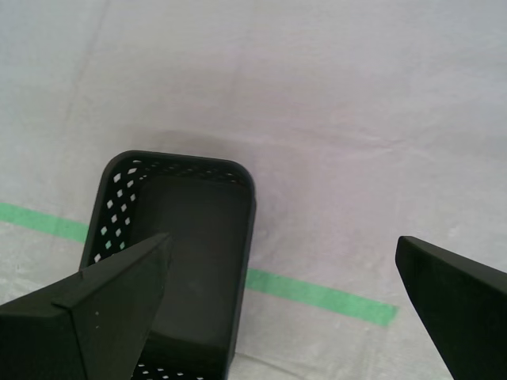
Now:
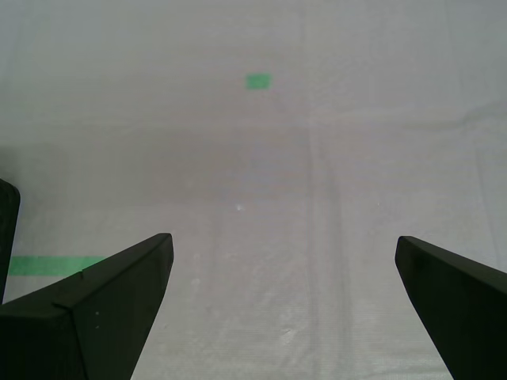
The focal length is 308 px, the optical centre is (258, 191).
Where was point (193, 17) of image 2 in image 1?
[470, 14]
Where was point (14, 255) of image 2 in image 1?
[252, 268]
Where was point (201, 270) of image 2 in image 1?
hidden
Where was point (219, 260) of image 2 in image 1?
hidden
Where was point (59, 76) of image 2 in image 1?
[300, 68]
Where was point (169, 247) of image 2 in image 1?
on the gripper
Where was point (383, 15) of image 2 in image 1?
out of view
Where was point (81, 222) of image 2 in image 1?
[326, 249]
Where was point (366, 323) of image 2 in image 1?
out of view
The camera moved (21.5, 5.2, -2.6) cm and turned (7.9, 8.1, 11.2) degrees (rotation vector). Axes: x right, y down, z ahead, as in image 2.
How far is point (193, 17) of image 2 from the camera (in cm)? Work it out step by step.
Match in image 1: (470, 14)
Lens distortion: small
Without the rotation = (470, 14) rotated by (-7.9, -8.1, -11.2) degrees = (371, 49)
Shift in x = 371 - 193 = 178 px
Pixels from centre = 371 - 258 = 113 px
Depth = (focal length * move right - pixels from centre * move ahead) / shift = (308 * 21.5 - 113 * (-2.6)) / 178 = (6622 - (-293.8)) / 178 = 6915.8 / 178 = 38.9 cm
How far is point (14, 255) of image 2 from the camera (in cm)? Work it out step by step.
Match in image 1: (252, 268)
Lens distortion: small
Without the rotation = (252, 268) rotated by (-7.9, -8.1, -11.2) degrees = (227, 320)
Shift in x = 227 - 14 = 213 px
Pixels from centre = 227 - 258 = -31 px
Depth = (focal length * move right - pixels from centre * move ahead) / shift = (308 * 21.5 - (-31) * (-2.6)) / 213 = (6622 - 80.6) / 213 = 6541.4 / 213 = 30.7 cm
